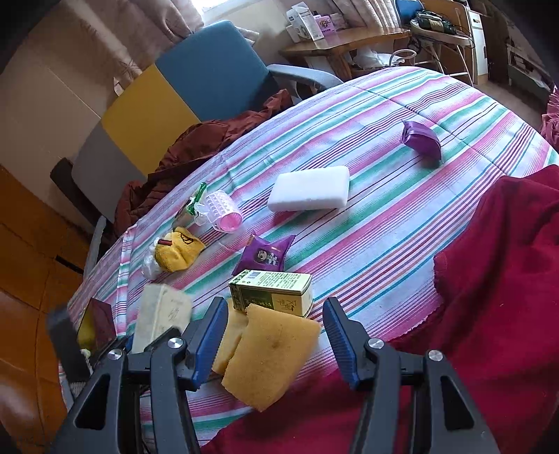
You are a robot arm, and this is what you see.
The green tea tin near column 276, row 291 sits 17 cm from the camera.
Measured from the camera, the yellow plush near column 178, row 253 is 28 cm away.
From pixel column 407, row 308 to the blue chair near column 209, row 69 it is 101 cm.
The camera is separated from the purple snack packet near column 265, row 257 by 21 cm.
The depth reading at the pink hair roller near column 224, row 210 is 28 cm.
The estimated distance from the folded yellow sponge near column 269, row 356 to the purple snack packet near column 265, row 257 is 10 cm.
